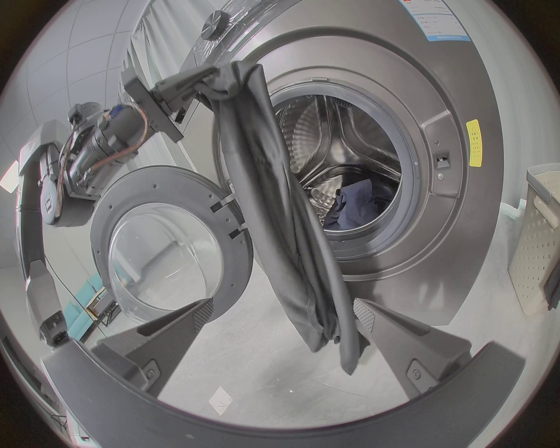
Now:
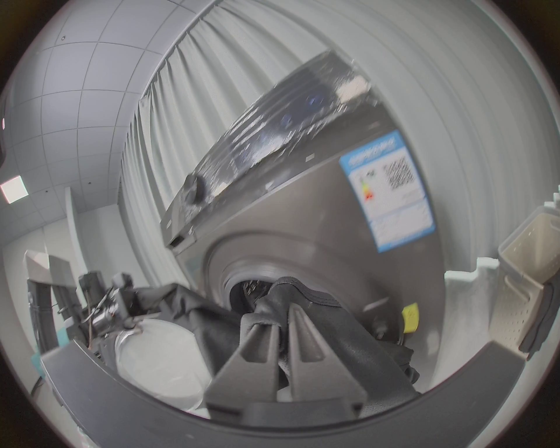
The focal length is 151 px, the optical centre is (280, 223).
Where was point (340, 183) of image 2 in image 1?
out of view
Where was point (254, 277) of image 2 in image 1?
[283, 98]
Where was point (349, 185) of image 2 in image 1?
out of view
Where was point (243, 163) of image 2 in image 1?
out of view
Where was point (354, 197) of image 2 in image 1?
out of view
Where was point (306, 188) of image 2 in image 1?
out of view
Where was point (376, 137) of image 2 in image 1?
out of view
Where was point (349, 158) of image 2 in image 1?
out of view
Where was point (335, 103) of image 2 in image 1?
out of view
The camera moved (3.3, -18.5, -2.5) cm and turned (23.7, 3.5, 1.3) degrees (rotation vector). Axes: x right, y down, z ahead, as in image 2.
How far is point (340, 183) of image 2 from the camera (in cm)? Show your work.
Match in image 1: out of view, so can't triangulate
Depth ≈ 15.0 cm
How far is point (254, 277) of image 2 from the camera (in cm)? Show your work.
Match in image 1: (283, 98)
Lens distortion: too large to triangulate
Depth ≈ 25.4 cm
